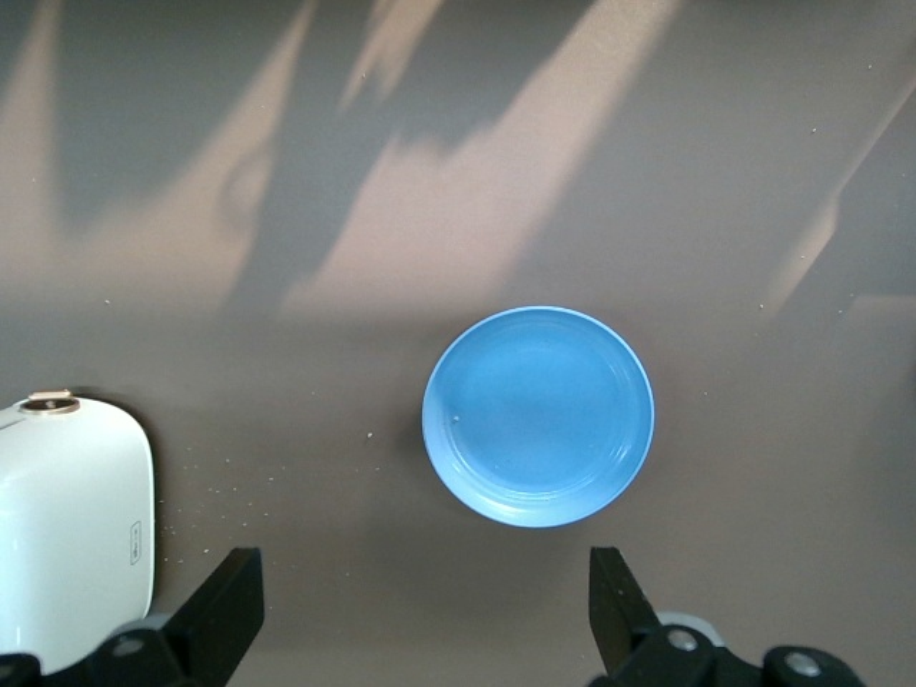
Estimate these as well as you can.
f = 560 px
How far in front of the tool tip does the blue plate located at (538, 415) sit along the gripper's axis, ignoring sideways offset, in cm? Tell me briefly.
About 33.1 centimeters, forward only.

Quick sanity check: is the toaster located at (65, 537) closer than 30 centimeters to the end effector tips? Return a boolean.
false

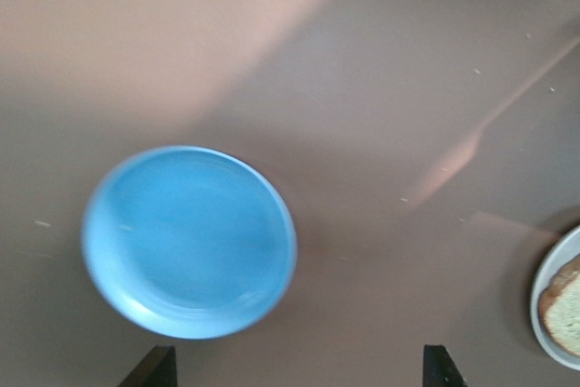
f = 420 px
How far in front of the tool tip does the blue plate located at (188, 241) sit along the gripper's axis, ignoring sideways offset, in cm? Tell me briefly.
About 26.3 centimeters, forward only.

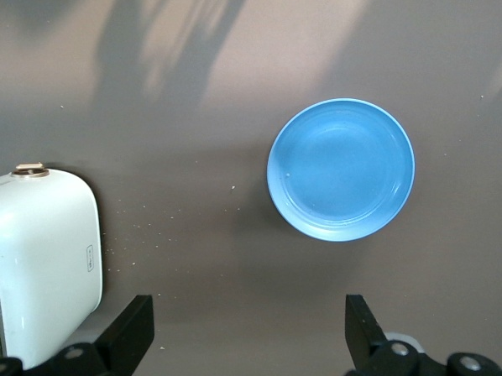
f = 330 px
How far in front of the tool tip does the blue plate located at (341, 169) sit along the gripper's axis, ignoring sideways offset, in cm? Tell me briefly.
About 30.1 centimeters, forward only.

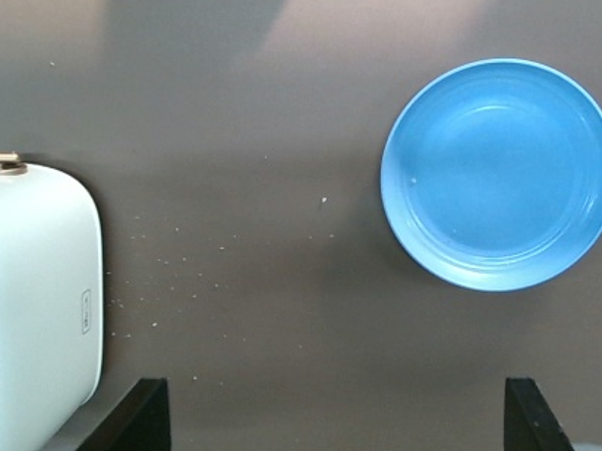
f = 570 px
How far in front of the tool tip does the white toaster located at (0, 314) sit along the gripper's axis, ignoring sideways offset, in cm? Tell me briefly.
About 19.8 centimeters, forward only.

